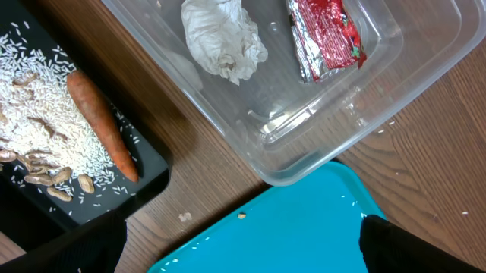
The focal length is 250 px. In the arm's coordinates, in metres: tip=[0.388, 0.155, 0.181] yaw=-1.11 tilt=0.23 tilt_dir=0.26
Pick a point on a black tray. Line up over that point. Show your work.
Black tray: pixel (26, 203)
Where the gripper would land: (237, 154)
Offset right in the image ≈ -0.243 m
Offset up in the image ≈ -0.086 m
Image right, in the arm's axes = (cos(yaw), sin(yaw)) = (cos(-1.11), sin(-1.11)) = (0.445, -0.896)
Image up, in the arm's axes = (-sin(yaw), cos(yaw)) = (0.896, 0.445)
Move = offset right × image right + offset up × image up = -0.243 × (0.445, -0.896) + (-0.086) × (0.896, 0.445) = (-0.185, 0.179) m
Goal = tip + move = (0.388, 0.155) + (-0.185, 0.179) = (0.203, 0.334) m
Distance to move = √((-0.185)² + 0.179²) = 0.257 m
Lined up already (within 0.02 m)? 0.257 ≥ 0.02, so no
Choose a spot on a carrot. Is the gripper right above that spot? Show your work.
Carrot: pixel (89, 101)
Where the gripper would land: (237, 154)
Offset right in the image ≈ -0.141 m
Offset up in the image ≈ 0.034 m
Image right, in the arm's axes = (cos(yaw), sin(yaw)) = (cos(-1.11), sin(-1.11)) = (0.445, -0.896)
Image up, in the arm's axes = (-sin(yaw), cos(yaw)) = (0.896, 0.445)
Move = offset right × image right + offset up × image up = -0.141 × (0.445, -0.896) + 0.034 × (0.896, 0.445) = (-0.032, 0.141) m
Goal = tip + move = (0.388, 0.155) + (-0.032, 0.141) = (0.356, 0.296) m
Distance to move = √((-0.032)² + 0.141²) = 0.145 m
Lined up (within 0.02 m)? 0.145 ≥ 0.02, so no
